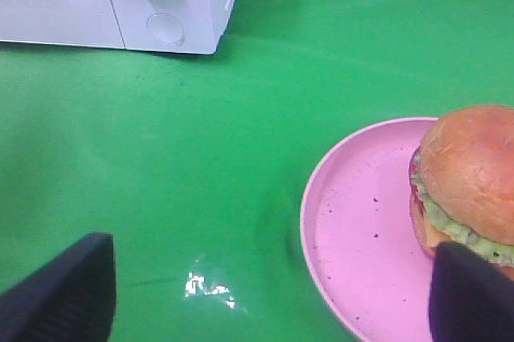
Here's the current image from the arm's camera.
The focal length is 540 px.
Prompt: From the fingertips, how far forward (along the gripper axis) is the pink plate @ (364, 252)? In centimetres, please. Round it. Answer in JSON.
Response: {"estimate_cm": 25}

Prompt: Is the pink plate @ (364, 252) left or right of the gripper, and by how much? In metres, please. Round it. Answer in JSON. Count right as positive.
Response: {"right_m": 0.07}

